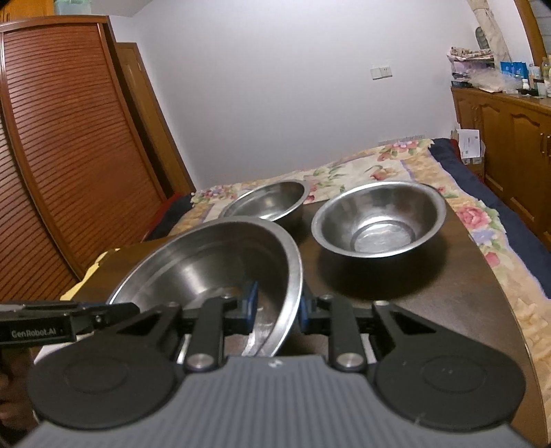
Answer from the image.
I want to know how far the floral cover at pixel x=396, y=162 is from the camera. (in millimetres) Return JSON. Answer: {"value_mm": 1090}
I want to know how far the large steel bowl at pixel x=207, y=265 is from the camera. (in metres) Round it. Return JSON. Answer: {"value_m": 0.21}
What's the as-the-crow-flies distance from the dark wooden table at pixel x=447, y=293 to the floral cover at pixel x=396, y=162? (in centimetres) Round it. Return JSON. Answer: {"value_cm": 108}
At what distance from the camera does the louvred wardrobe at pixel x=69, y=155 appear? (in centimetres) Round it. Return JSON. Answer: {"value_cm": 80}
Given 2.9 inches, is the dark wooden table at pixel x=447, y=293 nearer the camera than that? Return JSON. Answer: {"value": false}
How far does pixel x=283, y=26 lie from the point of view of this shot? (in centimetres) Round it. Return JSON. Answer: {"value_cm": 157}
